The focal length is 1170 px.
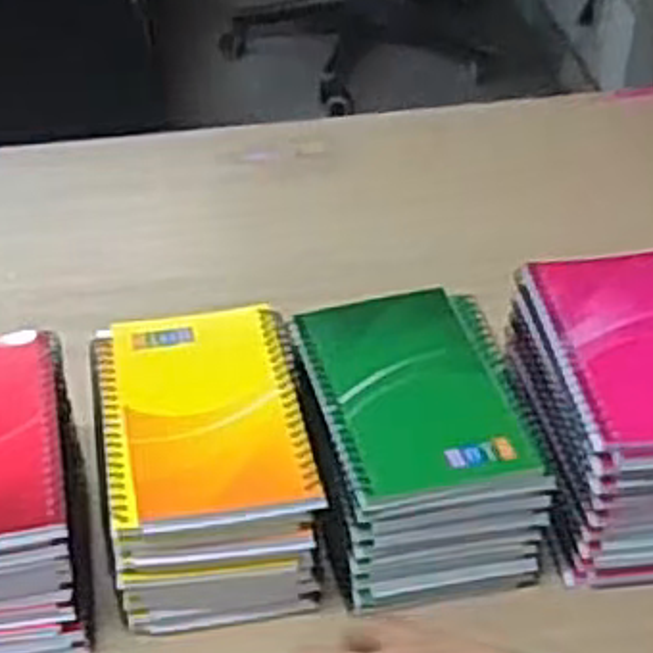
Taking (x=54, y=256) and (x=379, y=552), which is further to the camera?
(x=54, y=256)

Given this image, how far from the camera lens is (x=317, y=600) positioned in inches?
22.01

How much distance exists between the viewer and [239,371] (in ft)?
1.837

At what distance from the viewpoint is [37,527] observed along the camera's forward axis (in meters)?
0.484

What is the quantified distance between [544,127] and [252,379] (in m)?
0.473

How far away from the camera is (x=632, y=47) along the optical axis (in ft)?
8.189

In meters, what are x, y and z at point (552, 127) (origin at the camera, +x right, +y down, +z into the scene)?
(0.173, -0.153, 0.941)

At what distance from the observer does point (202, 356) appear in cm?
57.2

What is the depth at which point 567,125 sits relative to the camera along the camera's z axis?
0.940 m

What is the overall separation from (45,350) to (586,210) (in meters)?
0.458

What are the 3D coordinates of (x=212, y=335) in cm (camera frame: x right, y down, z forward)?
(-5.7, 0.4, 58.4)

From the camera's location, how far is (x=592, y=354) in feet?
1.822

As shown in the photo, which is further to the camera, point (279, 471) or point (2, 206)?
point (2, 206)

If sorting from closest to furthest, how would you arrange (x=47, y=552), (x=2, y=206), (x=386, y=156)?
1. (x=47, y=552)
2. (x=2, y=206)
3. (x=386, y=156)

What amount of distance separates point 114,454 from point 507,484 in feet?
0.579

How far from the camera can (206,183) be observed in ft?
2.816

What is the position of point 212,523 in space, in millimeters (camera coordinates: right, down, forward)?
(-49, 85, 498)

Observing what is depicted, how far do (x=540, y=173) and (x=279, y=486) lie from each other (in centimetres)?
48.1

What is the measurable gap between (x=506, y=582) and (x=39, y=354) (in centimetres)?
25.6

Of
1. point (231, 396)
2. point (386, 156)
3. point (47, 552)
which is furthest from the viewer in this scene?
point (386, 156)

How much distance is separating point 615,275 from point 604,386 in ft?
0.274

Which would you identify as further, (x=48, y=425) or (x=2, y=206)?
(x=2, y=206)

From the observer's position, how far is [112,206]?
0.845 m
